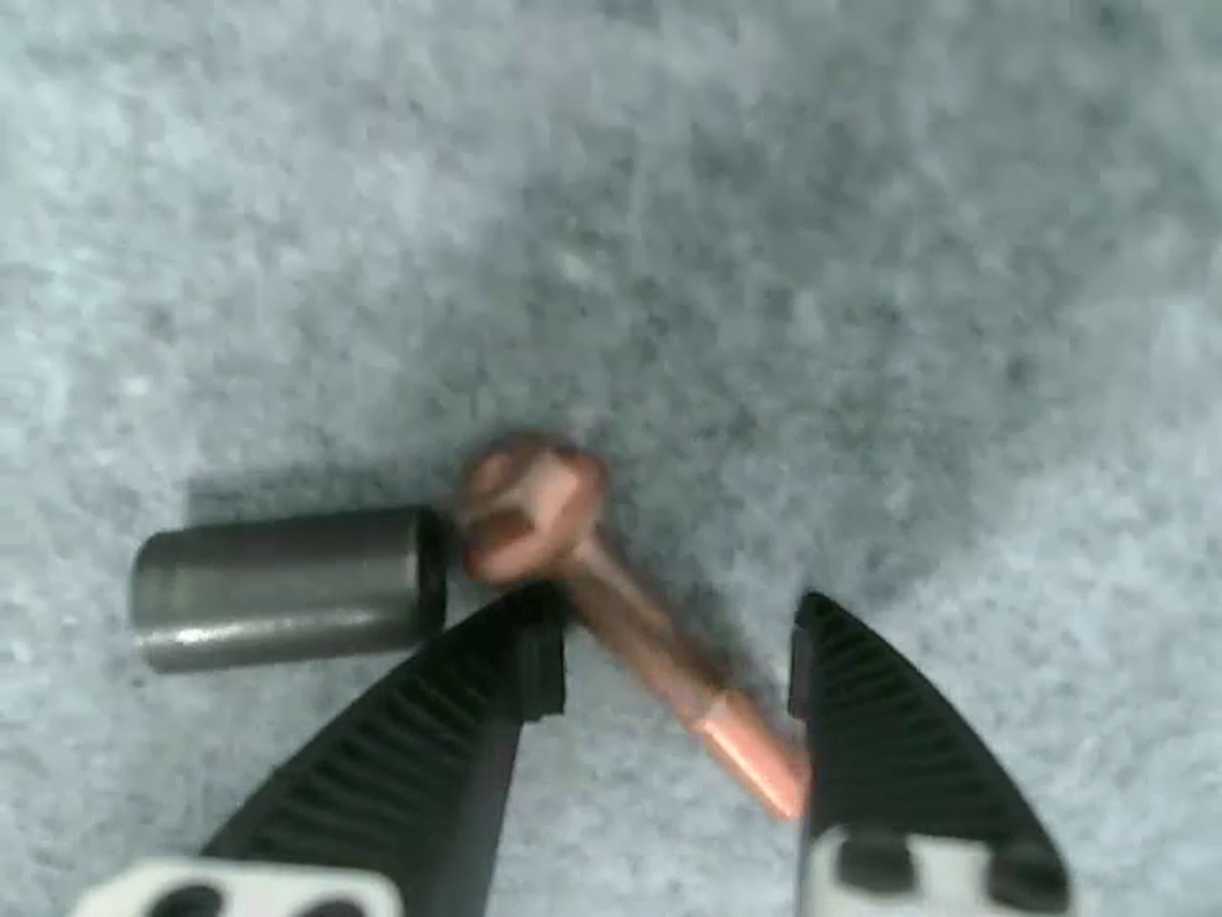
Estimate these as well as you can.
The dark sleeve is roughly 0.7 inches across.
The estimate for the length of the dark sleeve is 1.6 inches.
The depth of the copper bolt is 4.5 inches.
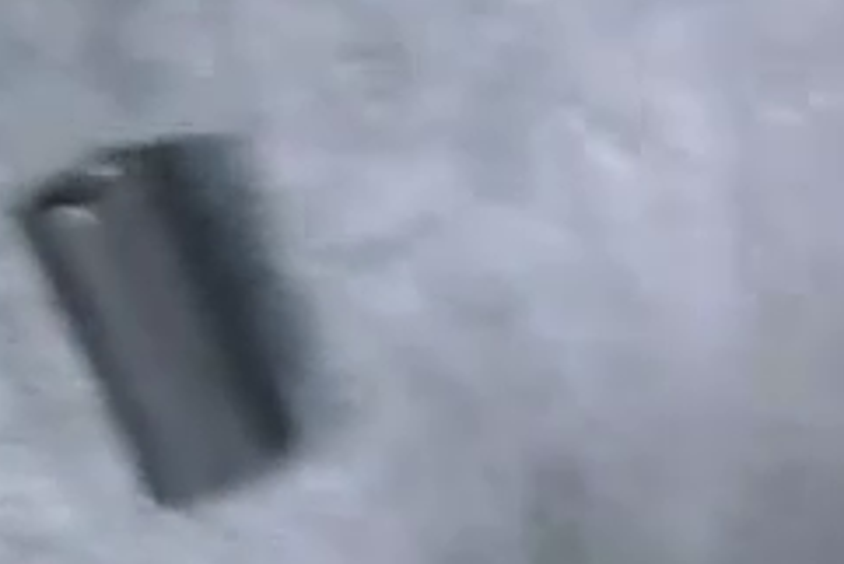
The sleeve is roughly 0.9 inches across.
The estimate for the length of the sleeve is 1.5 inches.
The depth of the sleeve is 6.6 inches.
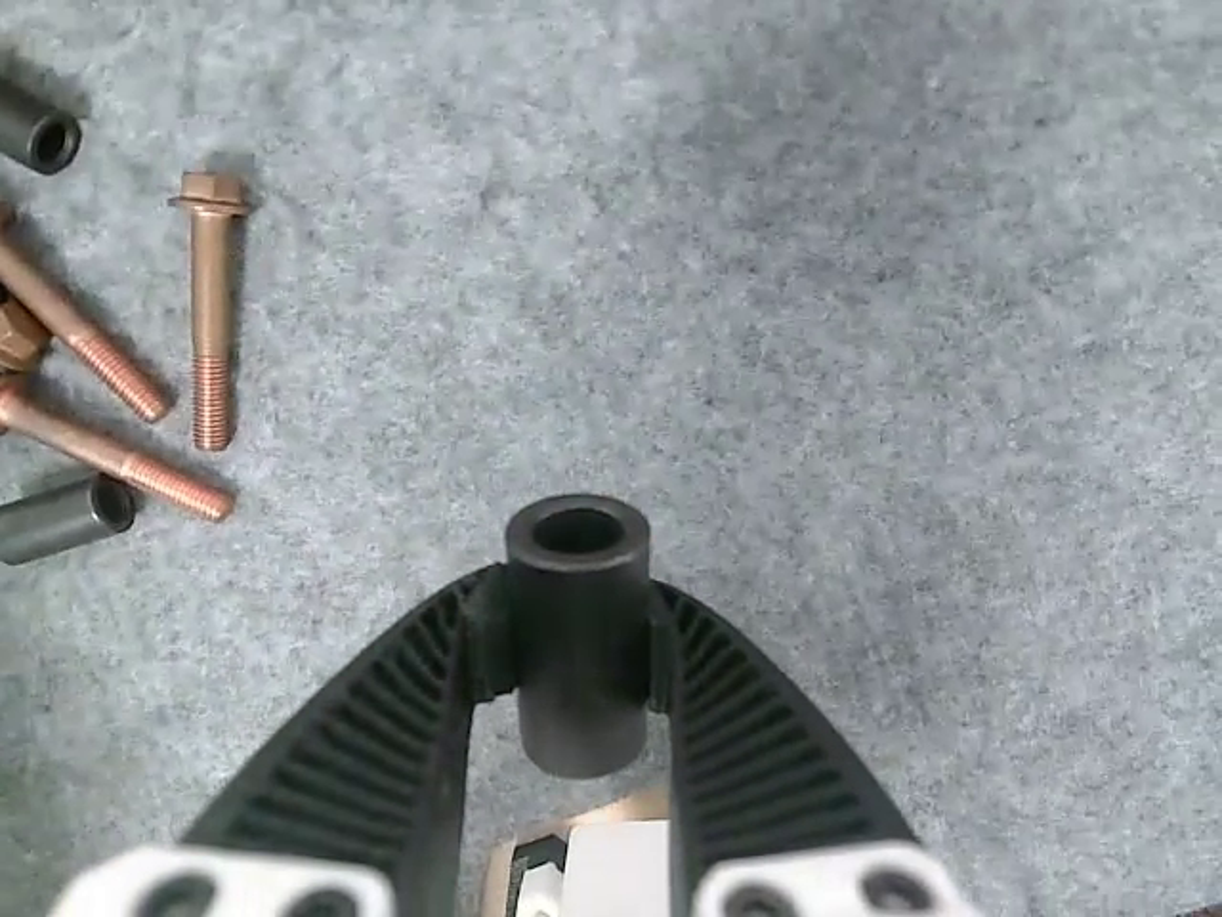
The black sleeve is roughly 1.0 inches across.
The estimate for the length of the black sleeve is 1.7 inches.
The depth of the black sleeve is 4.7 inches.
